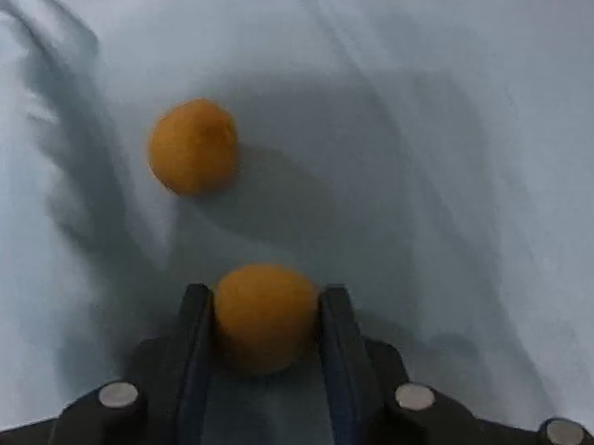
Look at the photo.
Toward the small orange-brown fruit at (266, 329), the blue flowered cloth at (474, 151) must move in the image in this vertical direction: down.
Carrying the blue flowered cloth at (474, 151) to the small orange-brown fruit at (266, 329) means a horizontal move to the left in the frame.
